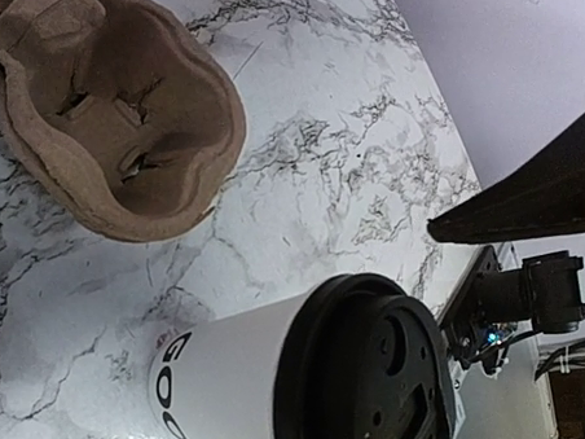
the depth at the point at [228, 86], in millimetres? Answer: 209 millimetres
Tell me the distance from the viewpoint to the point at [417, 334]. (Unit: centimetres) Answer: 14.4 centimetres
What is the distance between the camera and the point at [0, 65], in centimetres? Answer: 13.8 centimetres
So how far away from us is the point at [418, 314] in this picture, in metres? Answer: 0.144 metres
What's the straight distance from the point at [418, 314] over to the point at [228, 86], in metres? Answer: 0.140 metres
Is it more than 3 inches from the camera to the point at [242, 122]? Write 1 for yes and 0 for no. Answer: 1
